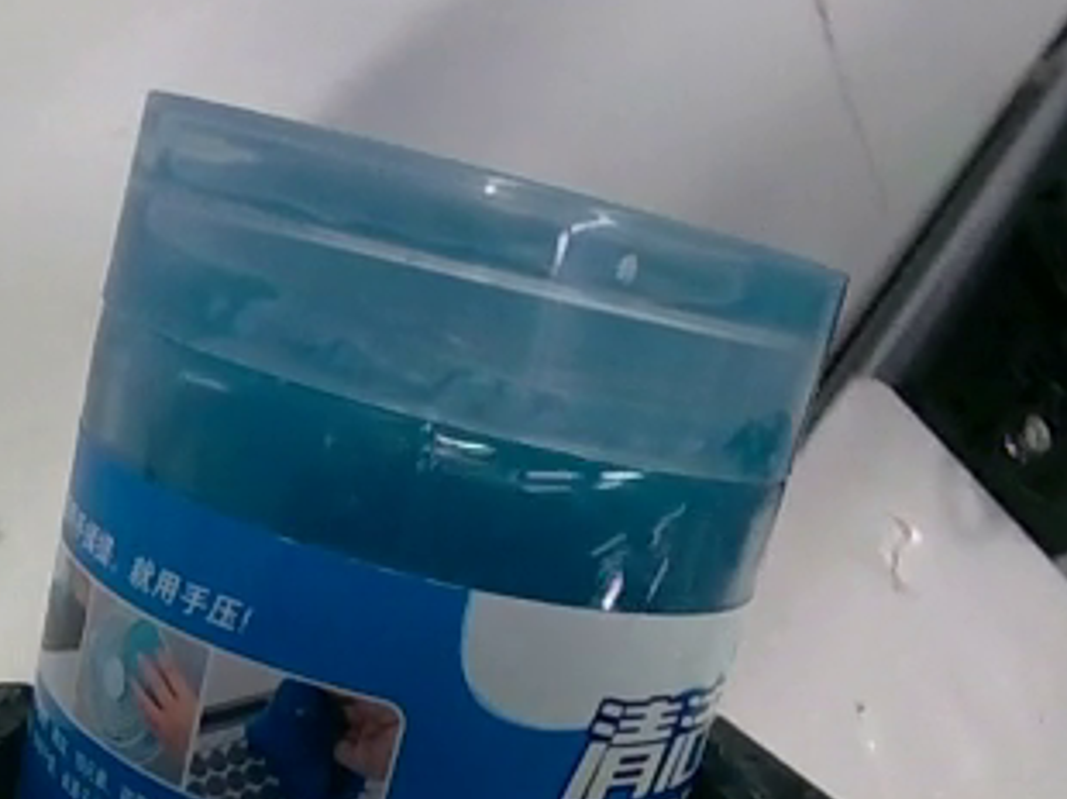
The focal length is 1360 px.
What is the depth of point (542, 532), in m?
0.098
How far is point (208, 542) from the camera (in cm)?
10.2
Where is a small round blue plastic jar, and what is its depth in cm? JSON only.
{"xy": [431, 418], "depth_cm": 9.6}
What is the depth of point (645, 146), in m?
0.367
